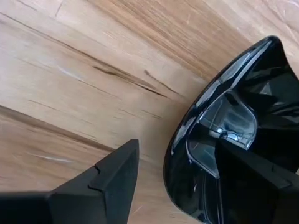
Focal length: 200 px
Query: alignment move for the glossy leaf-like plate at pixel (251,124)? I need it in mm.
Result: right by 38mm, up by 11mm
